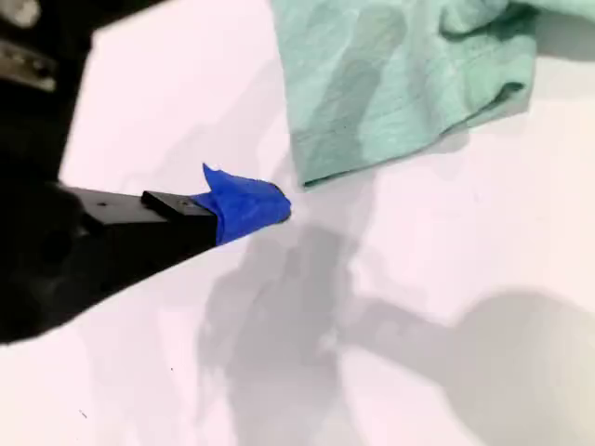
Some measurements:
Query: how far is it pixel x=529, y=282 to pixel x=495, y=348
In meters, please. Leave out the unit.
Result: 0.020
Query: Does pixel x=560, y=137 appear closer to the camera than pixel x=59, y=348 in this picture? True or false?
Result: true
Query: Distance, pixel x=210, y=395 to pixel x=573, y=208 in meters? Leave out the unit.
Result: 0.155
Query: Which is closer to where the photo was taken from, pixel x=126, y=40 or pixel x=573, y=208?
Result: pixel x=573, y=208
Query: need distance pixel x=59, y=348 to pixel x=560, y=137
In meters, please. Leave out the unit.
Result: 0.311
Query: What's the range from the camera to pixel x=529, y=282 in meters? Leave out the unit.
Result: 0.101
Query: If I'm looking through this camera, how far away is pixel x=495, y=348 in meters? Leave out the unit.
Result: 0.104
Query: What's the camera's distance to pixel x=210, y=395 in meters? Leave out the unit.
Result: 0.172
